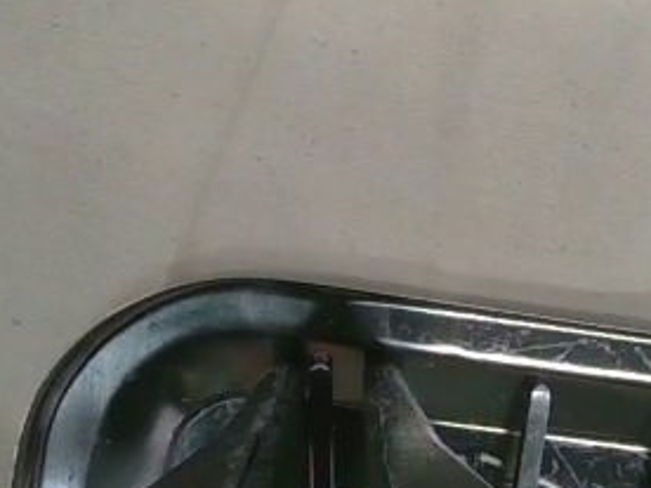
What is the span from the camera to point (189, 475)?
9.9 cm

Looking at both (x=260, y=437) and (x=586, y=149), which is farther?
(x=586, y=149)

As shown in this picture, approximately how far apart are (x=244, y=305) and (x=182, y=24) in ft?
0.149

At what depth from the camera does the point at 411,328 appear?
5.83 inches

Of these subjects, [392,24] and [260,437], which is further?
[392,24]

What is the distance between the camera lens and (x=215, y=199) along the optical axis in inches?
5.92

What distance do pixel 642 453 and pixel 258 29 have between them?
97mm

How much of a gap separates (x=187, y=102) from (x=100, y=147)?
0.051 ft

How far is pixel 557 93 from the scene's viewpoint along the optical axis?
0.150 m

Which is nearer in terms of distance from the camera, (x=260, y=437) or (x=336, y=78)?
(x=260, y=437)

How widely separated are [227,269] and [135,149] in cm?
2.4

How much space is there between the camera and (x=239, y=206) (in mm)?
151

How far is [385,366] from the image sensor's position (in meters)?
0.142

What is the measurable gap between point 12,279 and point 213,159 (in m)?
0.038

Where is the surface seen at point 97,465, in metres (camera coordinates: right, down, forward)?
(-0.036, 0.035, 0.150)

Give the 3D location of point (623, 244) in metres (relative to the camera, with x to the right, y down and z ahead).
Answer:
(0.051, 0.000, 0.154)

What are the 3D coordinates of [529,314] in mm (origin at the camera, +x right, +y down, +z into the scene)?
(34, 12, 152)

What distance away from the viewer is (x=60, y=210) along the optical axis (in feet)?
0.493

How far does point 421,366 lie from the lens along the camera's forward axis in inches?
5.90

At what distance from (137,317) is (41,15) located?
0.163 ft

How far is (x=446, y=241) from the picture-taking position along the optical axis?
15.3cm
